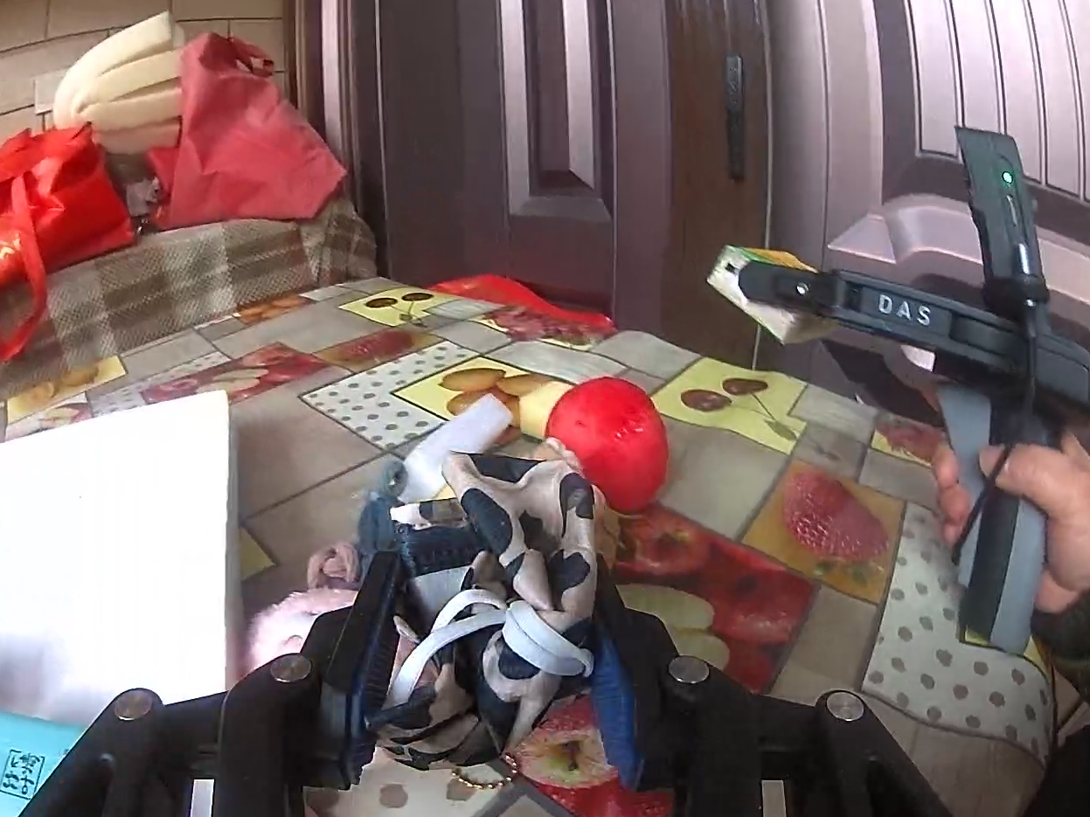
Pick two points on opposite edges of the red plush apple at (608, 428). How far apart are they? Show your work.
True size ≈ 6.4 cm
Endpoints: (571, 388), (661, 485)
Size in pixels = √((661 - 571)² + (485 - 388)²) = 132 px
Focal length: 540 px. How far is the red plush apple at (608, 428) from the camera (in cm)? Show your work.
Distance = focal length × true size / size in pixels = 540 × 6.4 / 132 = 26.2 cm
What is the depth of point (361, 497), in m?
0.294
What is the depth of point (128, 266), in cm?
60.2
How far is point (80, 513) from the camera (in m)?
0.269
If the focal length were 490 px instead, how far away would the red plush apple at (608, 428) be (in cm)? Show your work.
Distance = focal length × true size / size in pixels = 490 × 6.4 / 132 = 23.8 cm
